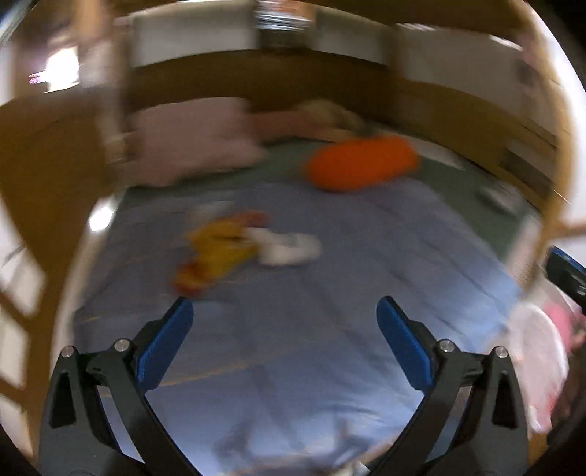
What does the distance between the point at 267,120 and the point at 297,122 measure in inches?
6.01

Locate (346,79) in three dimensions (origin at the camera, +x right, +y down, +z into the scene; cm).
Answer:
(44.4, -111.6, 128.0)

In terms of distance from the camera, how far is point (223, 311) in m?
0.355

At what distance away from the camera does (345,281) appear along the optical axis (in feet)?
1.330

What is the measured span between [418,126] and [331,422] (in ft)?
6.020

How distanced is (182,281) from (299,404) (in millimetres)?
279

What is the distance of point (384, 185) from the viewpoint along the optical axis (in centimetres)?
68.9

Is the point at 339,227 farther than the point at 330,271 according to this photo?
Yes

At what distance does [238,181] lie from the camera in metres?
0.714

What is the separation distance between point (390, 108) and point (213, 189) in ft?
5.521

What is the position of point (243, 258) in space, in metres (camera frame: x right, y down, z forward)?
(-0.081, 0.043, 0.435)

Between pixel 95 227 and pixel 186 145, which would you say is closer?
pixel 95 227

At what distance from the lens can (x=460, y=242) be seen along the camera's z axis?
47.5 centimetres

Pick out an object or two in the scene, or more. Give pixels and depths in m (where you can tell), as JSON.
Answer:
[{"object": "white-lined trash bin", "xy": [538, 359]}, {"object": "blue blanket", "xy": [329, 330], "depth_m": 0.330}, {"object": "white packet", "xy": [289, 247], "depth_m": 0.417}]

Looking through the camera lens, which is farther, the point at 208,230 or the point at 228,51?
the point at 228,51

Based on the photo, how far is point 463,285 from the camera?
372mm

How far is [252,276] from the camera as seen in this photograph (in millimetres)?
414

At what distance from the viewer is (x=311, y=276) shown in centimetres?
41.6
